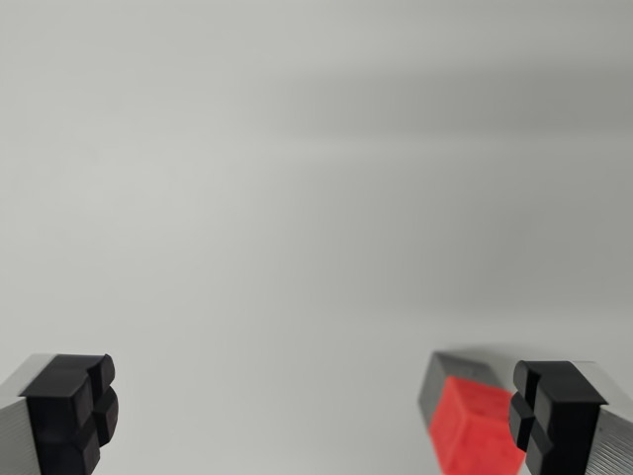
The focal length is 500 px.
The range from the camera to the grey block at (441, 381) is 423 mm.
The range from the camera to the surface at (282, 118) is 416 mm.
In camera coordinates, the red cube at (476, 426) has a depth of 362 mm.
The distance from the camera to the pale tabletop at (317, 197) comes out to 431 mm.
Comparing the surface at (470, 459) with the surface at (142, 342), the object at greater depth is the surface at (142, 342).
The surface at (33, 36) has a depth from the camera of 404 mm.
